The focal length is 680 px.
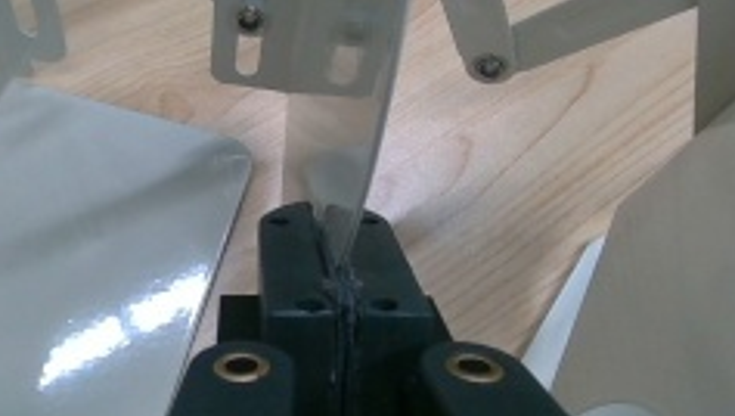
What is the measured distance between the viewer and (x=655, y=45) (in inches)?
11.17

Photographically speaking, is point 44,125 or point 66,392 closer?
point 66,392

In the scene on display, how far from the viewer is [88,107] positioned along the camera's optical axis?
0.681 ft

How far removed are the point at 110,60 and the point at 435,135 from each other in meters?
0.113

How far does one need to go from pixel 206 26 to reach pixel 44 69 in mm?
59

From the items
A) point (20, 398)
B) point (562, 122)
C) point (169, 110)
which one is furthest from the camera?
point (562, 122)

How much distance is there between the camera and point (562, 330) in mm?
209

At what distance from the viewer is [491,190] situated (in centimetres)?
22.9

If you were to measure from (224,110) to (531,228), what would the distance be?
0.106m

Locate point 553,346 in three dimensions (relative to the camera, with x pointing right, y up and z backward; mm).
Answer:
(52, -40, -206)

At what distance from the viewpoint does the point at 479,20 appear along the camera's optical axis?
14.6 centimetres

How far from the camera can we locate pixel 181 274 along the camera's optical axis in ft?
0.614

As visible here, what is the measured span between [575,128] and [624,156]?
1.9cm

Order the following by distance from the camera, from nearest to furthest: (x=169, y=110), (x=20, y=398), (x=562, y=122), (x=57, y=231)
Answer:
(x=20, y=398) → (x=57, y=231) → (x=169, y=110) → (x=562, y=122)

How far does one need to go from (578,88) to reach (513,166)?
4.8 centimetres

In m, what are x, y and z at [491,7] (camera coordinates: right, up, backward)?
(0.024, 0.041, -0.145)

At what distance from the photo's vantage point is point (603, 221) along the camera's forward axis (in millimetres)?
233

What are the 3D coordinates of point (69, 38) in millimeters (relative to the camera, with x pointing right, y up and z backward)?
(-102, 59, -219)

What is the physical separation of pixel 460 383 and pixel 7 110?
0.186 meters

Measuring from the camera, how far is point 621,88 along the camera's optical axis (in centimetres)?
26.7

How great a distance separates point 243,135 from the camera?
21.7cm

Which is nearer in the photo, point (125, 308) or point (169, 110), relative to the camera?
point (125, 308)
